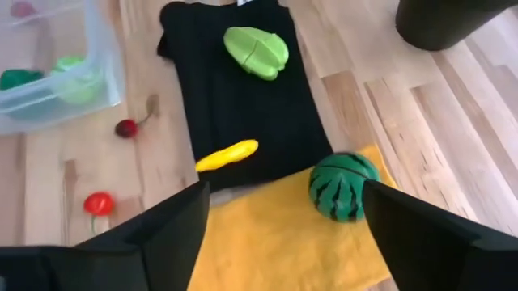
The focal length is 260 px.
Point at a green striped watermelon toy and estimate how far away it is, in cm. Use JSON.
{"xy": [341, 173], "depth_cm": 20.7}
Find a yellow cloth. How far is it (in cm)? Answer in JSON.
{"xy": [278, 249], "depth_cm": 24.0}
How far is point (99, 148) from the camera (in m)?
0.295
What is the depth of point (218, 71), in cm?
30.0
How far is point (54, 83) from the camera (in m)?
0.230
